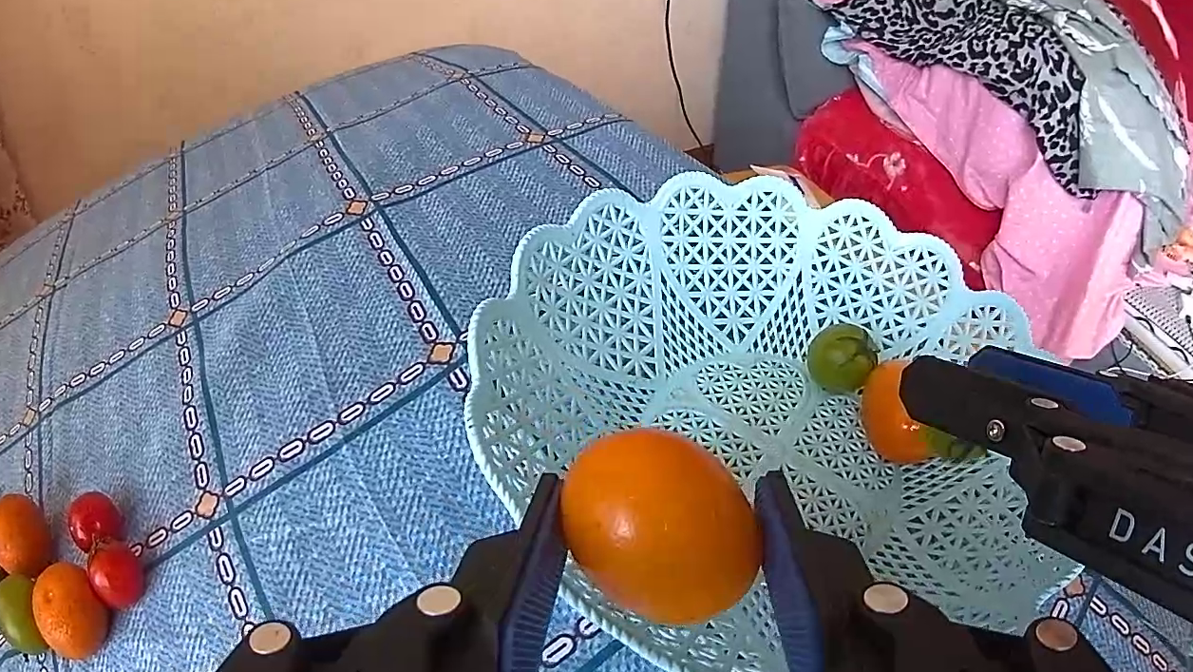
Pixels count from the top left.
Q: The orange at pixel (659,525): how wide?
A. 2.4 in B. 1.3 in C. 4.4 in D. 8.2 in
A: B. 1.3 in
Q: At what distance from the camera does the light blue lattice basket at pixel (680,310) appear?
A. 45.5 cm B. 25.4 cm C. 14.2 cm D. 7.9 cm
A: B. 25.4 cm
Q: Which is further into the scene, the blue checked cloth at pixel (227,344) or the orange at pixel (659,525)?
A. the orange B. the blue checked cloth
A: B. the blue checked cloth
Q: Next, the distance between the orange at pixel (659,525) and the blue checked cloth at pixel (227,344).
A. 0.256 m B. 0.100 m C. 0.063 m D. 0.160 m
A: A. 0.256 m
